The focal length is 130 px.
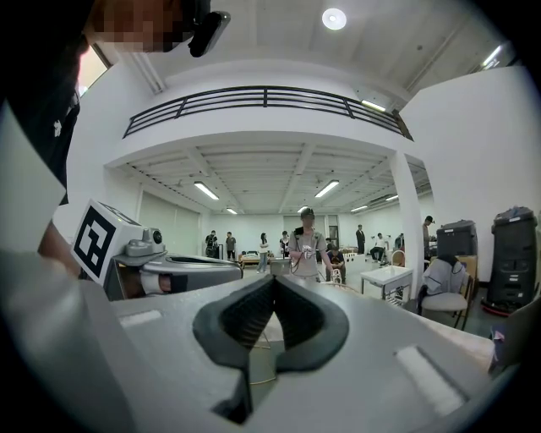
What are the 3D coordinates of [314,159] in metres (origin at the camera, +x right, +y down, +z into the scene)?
(0.808, -1.074, 2.411)

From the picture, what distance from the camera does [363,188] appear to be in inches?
150.08

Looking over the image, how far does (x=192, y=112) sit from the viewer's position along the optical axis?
1539 mm

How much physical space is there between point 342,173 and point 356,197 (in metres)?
2.43

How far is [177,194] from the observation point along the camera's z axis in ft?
12.44

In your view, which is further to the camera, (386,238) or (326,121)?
(386,238)

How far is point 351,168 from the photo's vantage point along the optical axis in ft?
8.81

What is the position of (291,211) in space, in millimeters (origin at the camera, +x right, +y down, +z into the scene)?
(722, -51, 5360)

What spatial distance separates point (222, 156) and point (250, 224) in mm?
3620

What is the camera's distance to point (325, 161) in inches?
97.92

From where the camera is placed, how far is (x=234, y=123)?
1.40 metres

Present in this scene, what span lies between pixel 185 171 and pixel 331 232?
5.70 m

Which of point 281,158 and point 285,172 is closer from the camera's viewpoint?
point 281,158

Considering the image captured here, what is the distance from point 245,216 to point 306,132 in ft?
15.04

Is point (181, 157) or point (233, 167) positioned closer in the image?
point (181, 157)

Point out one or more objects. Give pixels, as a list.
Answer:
- hall [309,241]

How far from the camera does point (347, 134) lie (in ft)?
4.82

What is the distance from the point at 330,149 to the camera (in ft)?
6.82
